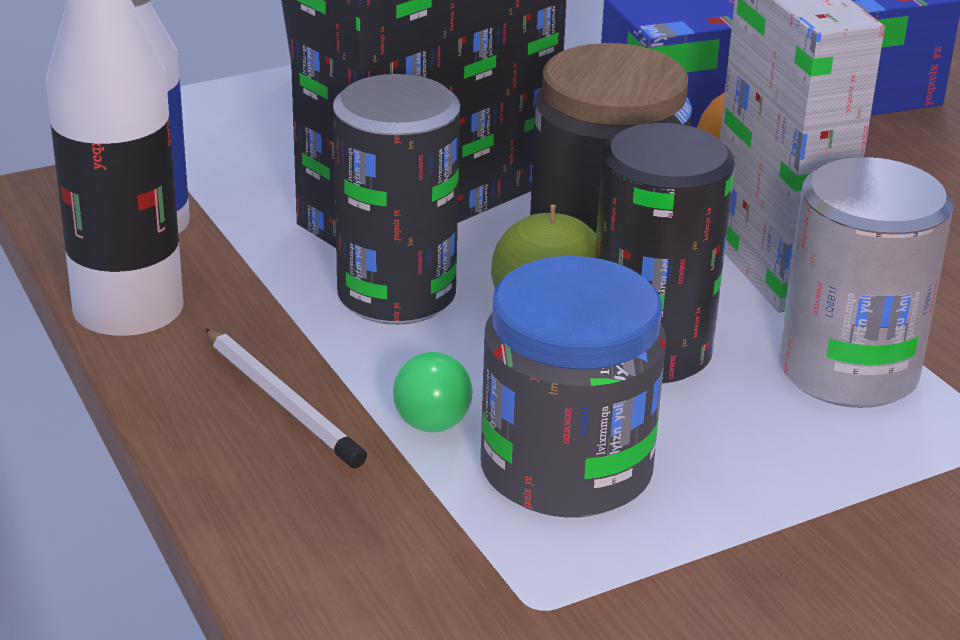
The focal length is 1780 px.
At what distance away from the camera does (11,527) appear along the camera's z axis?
206.1cm

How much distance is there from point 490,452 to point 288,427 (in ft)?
0.373

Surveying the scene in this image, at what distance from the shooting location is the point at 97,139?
887 mm

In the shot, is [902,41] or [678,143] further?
[902,41]

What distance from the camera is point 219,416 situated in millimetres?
891

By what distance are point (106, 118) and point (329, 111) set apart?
14.7 cm

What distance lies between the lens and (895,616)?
0.779 meters

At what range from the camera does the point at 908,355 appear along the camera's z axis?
2.943 feet

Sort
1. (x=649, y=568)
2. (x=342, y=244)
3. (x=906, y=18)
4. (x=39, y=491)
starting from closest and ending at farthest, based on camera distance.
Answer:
(x=649, y=568), (x=342, y=244), (x=906, y=18), (x=39, y=491)

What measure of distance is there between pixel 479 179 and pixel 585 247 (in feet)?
0.452

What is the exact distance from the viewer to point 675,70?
3.243ft

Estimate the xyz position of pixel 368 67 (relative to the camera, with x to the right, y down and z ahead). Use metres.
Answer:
(-0.060, -0.136, 0.955)

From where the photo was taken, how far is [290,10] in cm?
98.0

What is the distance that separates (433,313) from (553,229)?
0.082 metres

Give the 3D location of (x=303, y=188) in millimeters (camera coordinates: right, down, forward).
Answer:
(-103, -77, 1034)

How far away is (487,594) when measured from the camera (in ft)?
2.574

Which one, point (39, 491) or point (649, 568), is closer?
point (649, 568)
